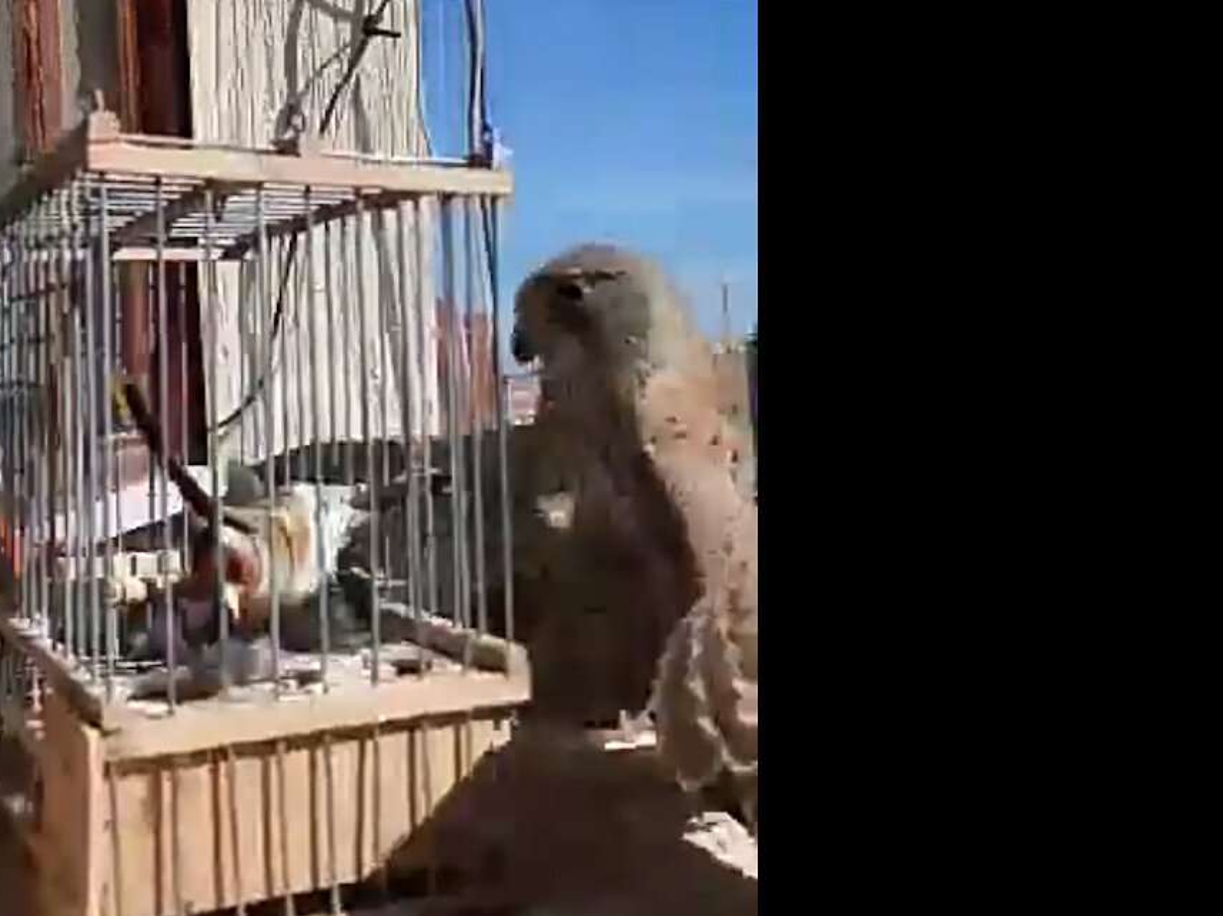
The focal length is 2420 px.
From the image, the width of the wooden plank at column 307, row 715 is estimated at 15 mm.
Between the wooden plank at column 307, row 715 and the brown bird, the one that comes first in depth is the wooden plank.
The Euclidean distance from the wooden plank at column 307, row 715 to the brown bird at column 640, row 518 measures 315 mm.
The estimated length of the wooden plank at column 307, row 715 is 168 mm.
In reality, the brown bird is 108 mm wide.
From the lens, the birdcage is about 980 mm away.
